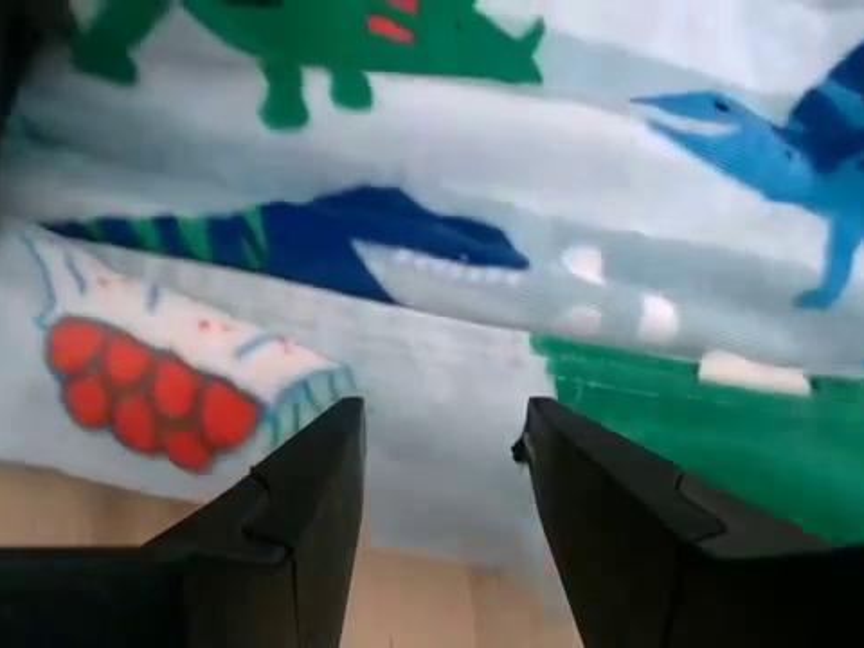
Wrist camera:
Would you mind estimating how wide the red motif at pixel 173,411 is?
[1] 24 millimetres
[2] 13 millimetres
1
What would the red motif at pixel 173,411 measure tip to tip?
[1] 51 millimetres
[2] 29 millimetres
1
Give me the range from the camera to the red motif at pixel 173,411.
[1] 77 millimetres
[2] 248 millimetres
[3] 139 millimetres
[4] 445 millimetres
3
